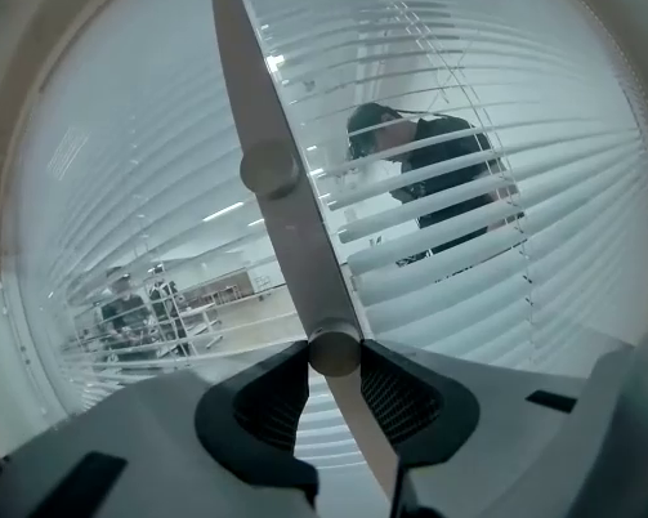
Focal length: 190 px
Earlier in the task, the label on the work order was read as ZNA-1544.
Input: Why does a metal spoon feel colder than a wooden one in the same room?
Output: Metal conducts heat away from your hand faster than wood does.
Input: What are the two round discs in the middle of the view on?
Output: A long grey bar
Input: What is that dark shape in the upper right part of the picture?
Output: It is a person in dark clothing, leaning forward.
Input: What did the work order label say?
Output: ZNA-1544
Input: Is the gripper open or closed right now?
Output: It is at least partly open, with a gap between its two black fingers.
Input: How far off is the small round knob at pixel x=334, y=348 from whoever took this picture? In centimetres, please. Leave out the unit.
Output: 9.5
